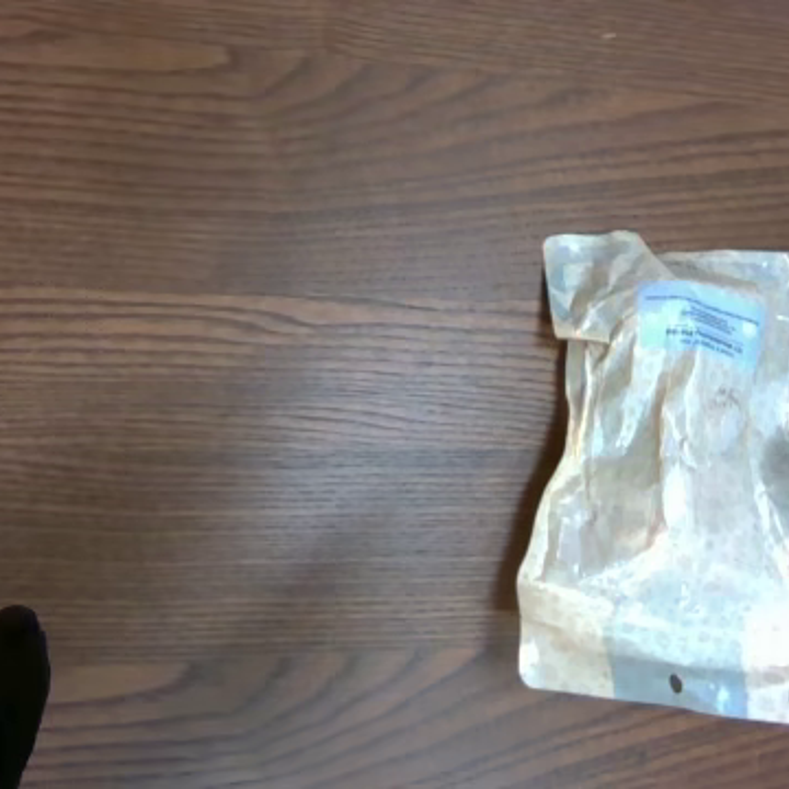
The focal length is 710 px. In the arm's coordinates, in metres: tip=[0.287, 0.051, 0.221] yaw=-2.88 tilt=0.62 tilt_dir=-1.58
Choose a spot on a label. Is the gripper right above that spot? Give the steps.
Label: at (695, 316)
Spot straight below the gripper: (305, 540)
Gap right in the picture ≈ 0.174 m
Gap up in the picture ≈ 0.105 m
Picture right, in the arm's axes = (cos(yaw), sin(yaw)) = (cos(-2.88), sin(-2.88)) = (-0.966, -0.259)
Picture up, in the arm's axes = (-sin(yaw), cos(yaw)) = (0.259, -0.966)
Move = gap right * picture right + gap up * picture up = 0.174 * (-0.966, -0.259) + 0.105 * (0.259, -0.966) = (-0.141, -0.146) m
New position = tip + move = (0.287, 0.051) + (-0.141, -0.146) = (0.146, -0.095) m
Length of the move = sqrt((-0.141)^2 + (-0.146)^2) = 0.203 m
Lined up (within 0.02 m)? 0.203 >= 0.02, so no
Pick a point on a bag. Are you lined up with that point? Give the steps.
Bag: at (676, 577)
Spot straight below the gripper: (305, 540)
Gap right in the picture ≈ 0.158 m
Gap up in the picture ≈ -0.013 m
Picture right, in the arm's axes = (cos(yaw), sin(yaw)) = (cos(-2.88), sin(-2.88)) = (-0.966, -0.259)
Picture up, in the arm's axes = (-sin(yaw), cos(yaw)) = (0.259, -0.966)
Move = gap right * picture right + gap up * picture up = 0.158 * (-0.966, -0.259) + (-0.013) * (0.259, -0.966) = (-0.156, -0.028) m
New position = tip + move = (0.287, 0.051) + (-0.156, -0.028) = (0.131, 0.023) m
Length of the move = sqrt((-0.156)^2 + (-0.028)^2) = 0.158 m
Lined up (within 0.02 m)? 0.158 >= 0.02, so no
